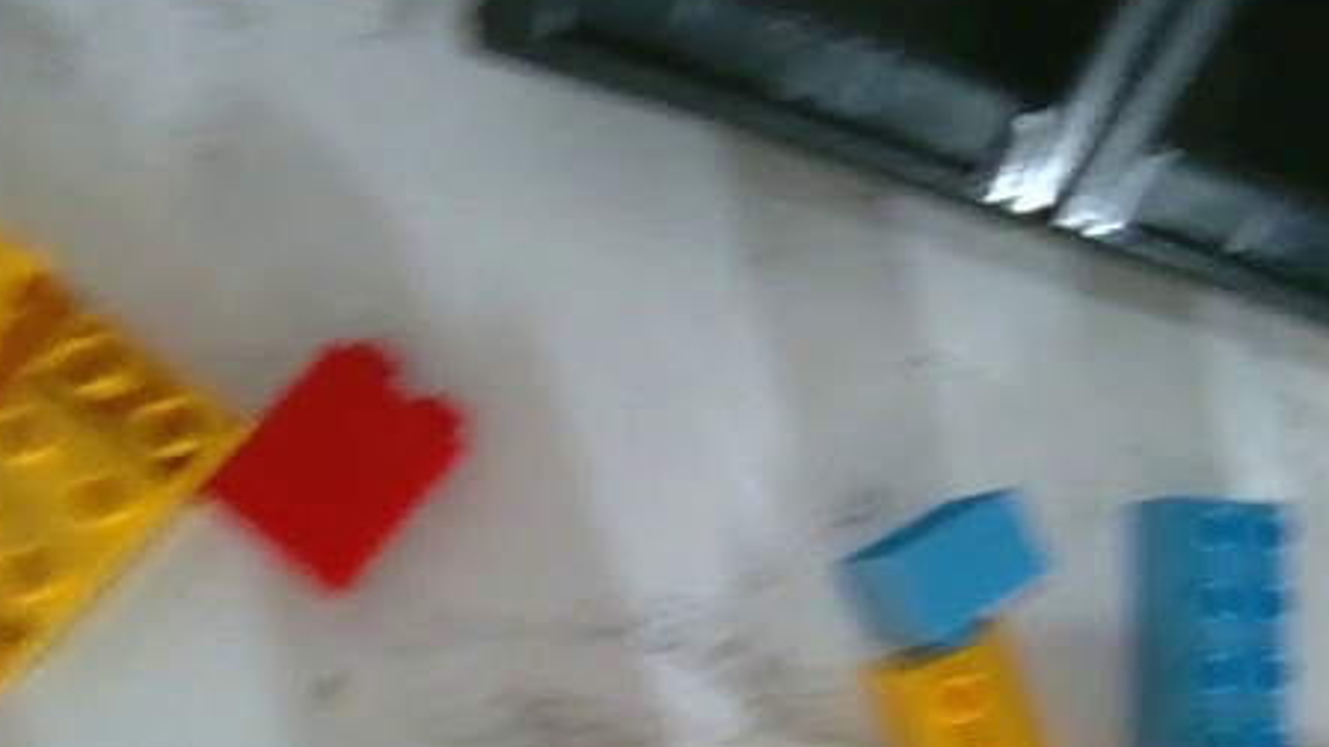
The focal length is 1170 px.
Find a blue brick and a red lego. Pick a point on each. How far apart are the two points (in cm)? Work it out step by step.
Blue brick: at (924, 585), depth ≈ 22.8 cm
Red lego: at (345, 455), depth ≈ 21.2 cm
Gap in the image plane ≈ 11.0 cm
Depth gap = 22.8 − 21.2 = 1.6 cm
Total distance = √(gap in the image plane² + depth gap²) = √(11.0² + 1.6²) = 11.1 cm
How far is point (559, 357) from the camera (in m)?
0.241
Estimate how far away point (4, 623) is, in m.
0.190
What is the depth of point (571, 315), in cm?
24.2
